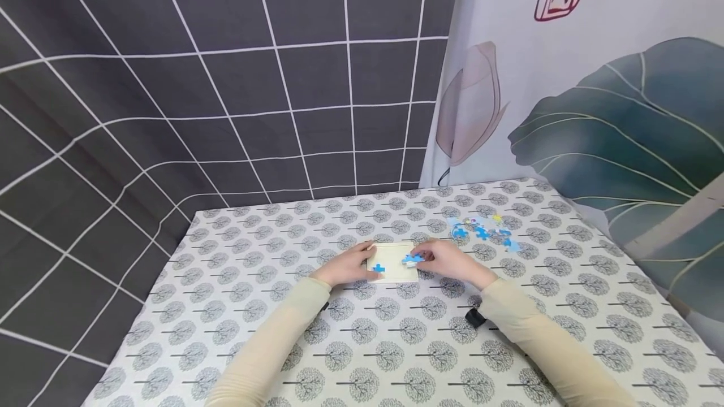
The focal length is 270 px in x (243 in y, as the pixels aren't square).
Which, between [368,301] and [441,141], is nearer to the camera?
[368,301]

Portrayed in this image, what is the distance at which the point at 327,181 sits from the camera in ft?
2.353

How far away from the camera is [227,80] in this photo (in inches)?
18.97

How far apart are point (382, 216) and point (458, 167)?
0.253 meters

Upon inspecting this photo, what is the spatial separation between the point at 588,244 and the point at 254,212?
813mm

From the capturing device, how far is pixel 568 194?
0.693 meters

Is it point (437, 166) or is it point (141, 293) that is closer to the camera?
point (141, 293)

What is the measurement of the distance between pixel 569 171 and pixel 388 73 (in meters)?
0.548

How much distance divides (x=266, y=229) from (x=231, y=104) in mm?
341

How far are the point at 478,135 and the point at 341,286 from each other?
0.504 m

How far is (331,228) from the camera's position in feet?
2.247

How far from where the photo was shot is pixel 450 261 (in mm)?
485

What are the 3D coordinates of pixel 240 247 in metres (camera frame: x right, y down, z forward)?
(-0.290, 0.122, 0.656)

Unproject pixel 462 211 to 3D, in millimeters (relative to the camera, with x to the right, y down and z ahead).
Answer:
(270, 22, 688)

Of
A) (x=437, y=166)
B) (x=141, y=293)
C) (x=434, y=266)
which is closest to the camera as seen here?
(x=434, y=266)

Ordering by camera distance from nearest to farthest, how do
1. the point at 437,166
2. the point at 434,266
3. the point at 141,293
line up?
the point at 434,266 < the point at 141,293 < the point at 437,166

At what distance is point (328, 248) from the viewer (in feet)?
2.103

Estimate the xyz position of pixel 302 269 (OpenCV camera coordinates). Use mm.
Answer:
(-124, 166, 596)

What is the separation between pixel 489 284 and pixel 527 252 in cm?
21.7

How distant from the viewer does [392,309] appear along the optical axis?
517 millimetres

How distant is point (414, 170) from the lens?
2.345 ft

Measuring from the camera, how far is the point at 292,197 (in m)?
0.753

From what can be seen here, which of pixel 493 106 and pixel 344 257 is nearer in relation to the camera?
pixel 344 257
